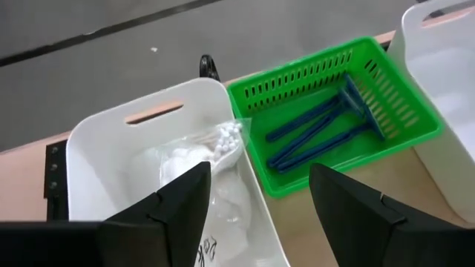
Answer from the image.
The left-right offset of the white bin at <112, 141> with respect to the end effector is 132 mm to the left.
